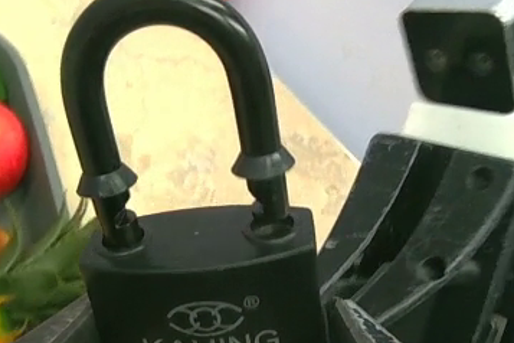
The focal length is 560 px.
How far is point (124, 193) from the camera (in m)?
0.121
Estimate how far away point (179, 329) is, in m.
0.124
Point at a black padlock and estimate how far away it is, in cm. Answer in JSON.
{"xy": [209, 319], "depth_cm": 12.2}
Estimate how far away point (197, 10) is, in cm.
10.1
